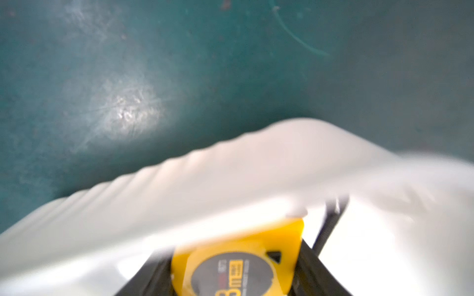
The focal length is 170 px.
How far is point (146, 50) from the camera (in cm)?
8.0
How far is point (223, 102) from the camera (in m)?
0.092
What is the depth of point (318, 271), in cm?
6.4
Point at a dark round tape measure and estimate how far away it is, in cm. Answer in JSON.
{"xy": [236, 273], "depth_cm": 6.9}
